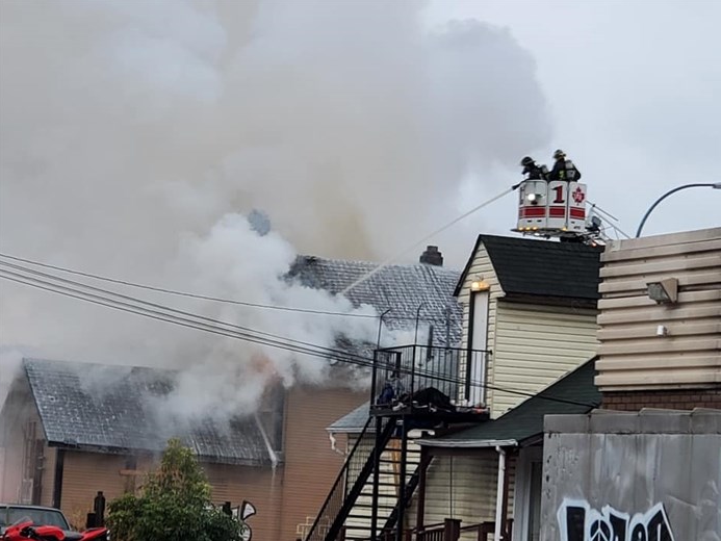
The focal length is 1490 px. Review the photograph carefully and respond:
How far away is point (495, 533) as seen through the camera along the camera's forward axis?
23967 millimetres

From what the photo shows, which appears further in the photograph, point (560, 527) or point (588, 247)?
point (588, 247)

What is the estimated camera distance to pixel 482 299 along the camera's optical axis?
2739 cm

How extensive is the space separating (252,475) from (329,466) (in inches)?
79.3

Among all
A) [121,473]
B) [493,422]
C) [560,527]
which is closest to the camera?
[560,527]

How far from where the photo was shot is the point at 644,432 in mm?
14155

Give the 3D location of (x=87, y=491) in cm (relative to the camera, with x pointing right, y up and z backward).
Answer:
(-679, -551, -3709)

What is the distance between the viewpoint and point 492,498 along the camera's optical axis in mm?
26154

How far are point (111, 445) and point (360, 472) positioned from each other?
1030cm

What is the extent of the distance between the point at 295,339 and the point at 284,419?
7.65ft

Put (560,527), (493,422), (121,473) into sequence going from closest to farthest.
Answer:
(560,527) → (493,422) → (121,473)

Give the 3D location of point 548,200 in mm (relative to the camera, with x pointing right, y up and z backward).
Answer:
(4026, 1501, -31827)

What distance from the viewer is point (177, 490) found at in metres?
29.1

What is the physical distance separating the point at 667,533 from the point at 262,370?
82.4 feet

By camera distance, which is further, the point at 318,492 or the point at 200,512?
the point at 318,492

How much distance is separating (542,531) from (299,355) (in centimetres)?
2245

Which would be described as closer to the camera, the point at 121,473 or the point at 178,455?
the point at 178,455

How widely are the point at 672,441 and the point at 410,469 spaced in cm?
1623

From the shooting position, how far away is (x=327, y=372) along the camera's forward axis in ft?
127

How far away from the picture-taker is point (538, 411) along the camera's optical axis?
25.2 m

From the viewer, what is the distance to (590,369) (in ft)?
86.6

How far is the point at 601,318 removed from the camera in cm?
1700

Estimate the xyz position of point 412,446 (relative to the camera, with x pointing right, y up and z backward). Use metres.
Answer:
(1.06, -3.59, -30.28)
